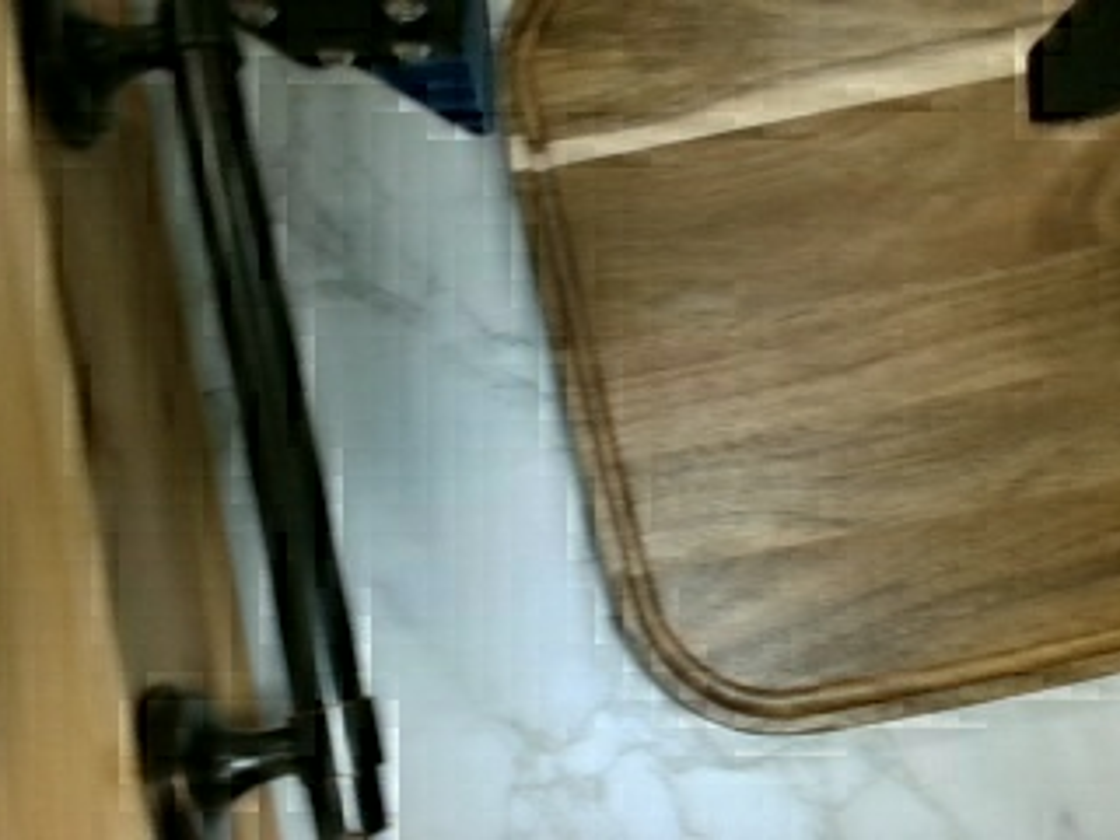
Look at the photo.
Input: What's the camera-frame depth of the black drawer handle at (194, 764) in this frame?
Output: approx. 29.0 cm
